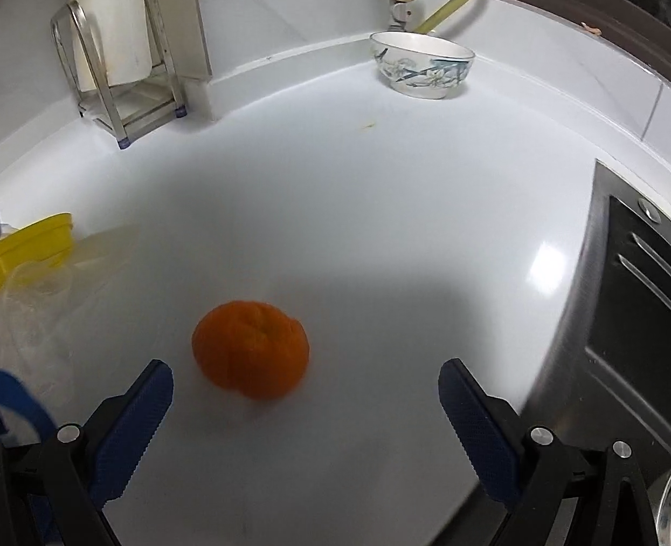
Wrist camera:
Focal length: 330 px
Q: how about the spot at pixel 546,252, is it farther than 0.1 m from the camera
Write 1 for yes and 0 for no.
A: 1
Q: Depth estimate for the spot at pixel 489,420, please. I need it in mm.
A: 75 mm
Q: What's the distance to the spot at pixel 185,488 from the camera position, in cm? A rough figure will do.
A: 10 cm
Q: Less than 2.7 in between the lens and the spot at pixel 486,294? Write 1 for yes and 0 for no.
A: 0
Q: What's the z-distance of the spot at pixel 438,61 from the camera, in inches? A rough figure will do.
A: 10 in
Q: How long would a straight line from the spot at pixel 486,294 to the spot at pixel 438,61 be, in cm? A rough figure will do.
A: 23 cm
